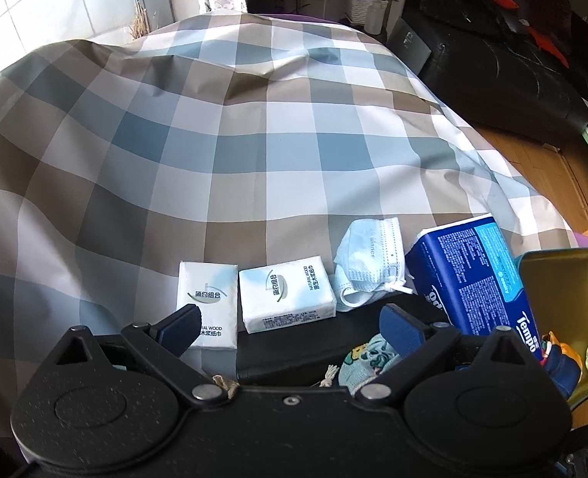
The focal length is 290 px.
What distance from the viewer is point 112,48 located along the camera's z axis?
0.28m

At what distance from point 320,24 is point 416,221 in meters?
0.52

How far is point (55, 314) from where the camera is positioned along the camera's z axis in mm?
147

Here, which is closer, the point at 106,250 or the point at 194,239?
the point at 106,250

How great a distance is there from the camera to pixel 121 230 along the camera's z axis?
0.22 meters

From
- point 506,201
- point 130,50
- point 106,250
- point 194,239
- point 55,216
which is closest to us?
point 55,216

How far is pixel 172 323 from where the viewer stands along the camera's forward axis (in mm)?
105

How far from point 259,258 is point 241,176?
0.10 m

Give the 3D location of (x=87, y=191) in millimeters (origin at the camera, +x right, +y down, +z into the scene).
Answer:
(-184, -43, 205)

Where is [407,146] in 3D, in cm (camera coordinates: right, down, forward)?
(14.8, -12.0, 33.9)

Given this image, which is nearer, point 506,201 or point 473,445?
point 473,445

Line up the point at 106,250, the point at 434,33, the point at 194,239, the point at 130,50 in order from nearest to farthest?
the point at 106,250 < the point at 194,239 < the point at 130,50 < the point at 434,33

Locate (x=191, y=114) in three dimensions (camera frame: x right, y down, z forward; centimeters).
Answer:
(-13.5, -16.4, 33.5)

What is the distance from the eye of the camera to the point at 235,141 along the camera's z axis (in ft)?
1.10

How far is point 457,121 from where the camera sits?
17.92 inches

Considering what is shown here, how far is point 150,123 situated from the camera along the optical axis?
297 mm

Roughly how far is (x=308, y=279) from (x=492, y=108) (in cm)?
108.9

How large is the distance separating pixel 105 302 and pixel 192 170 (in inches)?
7.13

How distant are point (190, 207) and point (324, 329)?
18.2 centimetres

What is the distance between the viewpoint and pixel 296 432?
0.157 ft

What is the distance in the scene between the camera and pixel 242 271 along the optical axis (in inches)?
9.63

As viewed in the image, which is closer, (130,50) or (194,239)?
(194,239)

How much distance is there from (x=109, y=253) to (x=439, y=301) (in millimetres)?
283
